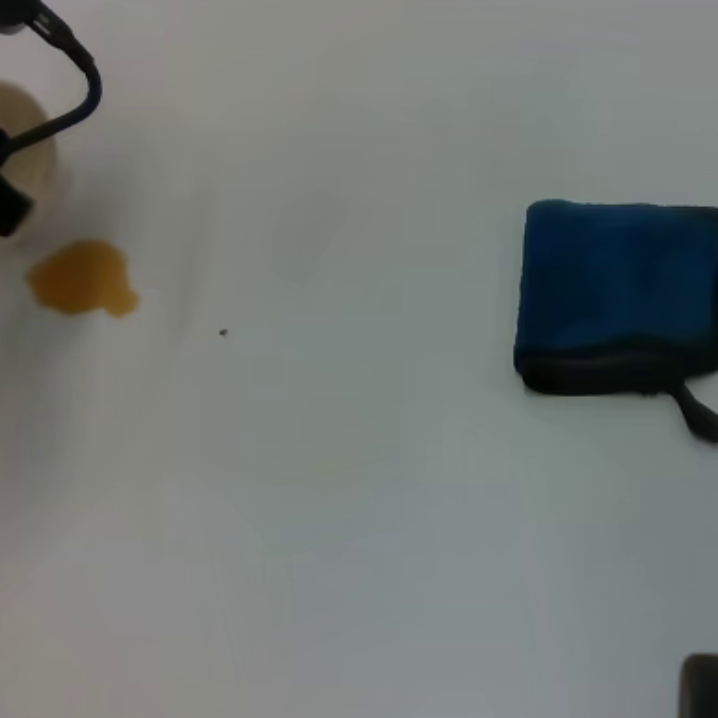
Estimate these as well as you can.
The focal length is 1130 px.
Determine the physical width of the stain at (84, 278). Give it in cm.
~5.5 centimeters
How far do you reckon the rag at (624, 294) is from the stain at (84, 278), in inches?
~11.5 inches
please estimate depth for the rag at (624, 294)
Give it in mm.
~567 millimeters
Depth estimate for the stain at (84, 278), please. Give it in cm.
~61.6 centimeters
